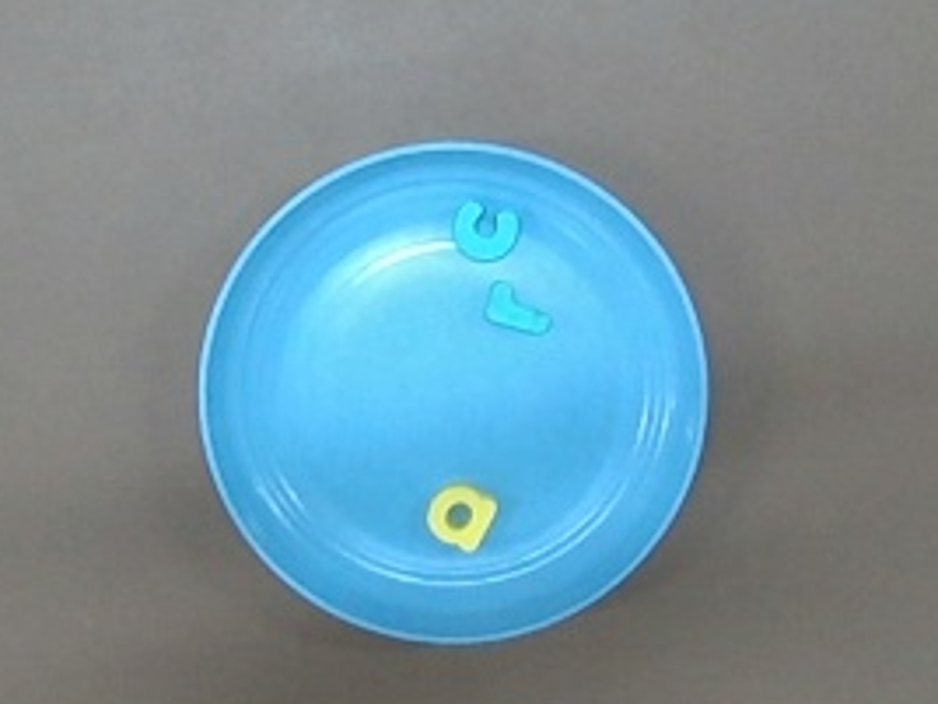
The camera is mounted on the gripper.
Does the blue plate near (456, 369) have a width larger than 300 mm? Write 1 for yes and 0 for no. 0
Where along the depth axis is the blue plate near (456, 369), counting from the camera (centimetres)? approximately 54.7 cm
